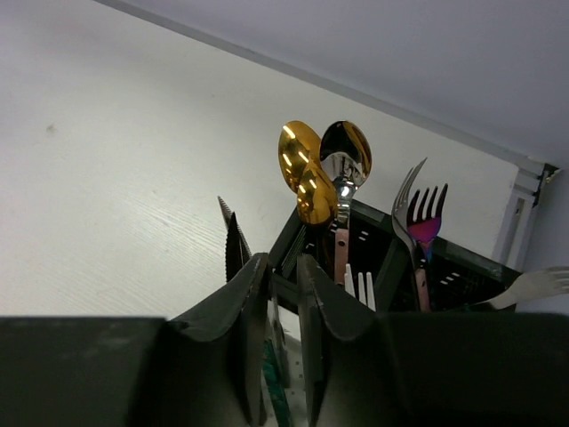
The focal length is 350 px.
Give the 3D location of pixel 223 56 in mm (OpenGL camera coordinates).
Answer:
(-95, 255, -572)

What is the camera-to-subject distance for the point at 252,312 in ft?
0.278

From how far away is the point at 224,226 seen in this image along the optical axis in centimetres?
44.0

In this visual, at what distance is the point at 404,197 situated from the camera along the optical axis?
0.266 meters

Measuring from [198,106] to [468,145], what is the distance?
0.398 meters

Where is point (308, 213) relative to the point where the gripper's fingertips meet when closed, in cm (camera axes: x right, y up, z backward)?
(2.3, 2.0, -14.9)

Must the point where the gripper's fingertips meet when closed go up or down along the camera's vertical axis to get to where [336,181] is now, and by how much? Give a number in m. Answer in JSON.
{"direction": "up", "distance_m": 0.045}

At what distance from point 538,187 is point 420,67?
230 millimetres

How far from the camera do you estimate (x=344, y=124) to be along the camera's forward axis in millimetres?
250

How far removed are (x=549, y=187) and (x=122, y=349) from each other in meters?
0.587

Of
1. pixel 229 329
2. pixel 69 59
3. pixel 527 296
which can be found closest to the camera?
pixel 229 329

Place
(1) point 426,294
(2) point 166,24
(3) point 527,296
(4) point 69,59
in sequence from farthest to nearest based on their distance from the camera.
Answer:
1. (2) point 166,24
2. (4) point 69,59
3. (1) point 426,294
4. (3) point 527,296

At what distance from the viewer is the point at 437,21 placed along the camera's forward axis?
15.89 inches

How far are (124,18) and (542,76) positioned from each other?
65.1cm

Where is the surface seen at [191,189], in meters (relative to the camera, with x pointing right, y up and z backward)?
(-0.119, 0.030, -0.465)

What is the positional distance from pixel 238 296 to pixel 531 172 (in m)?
0.532

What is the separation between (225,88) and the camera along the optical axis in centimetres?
54.2

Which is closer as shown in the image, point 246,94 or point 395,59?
point 395,59

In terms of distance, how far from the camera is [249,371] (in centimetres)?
7.6

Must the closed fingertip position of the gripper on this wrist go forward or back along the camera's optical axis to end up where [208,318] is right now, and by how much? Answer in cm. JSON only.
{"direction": "back", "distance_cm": 7.1}

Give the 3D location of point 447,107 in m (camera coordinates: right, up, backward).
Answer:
(0.235, 0.148, -0.491)

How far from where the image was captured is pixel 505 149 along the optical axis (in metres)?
0.492

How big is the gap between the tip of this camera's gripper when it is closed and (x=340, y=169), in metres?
0.141

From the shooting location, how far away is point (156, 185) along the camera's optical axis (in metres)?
0.467

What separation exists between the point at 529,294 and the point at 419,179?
24.0cm

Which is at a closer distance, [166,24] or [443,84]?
[443,84]

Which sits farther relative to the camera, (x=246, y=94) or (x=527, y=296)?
(x=246, y=94)
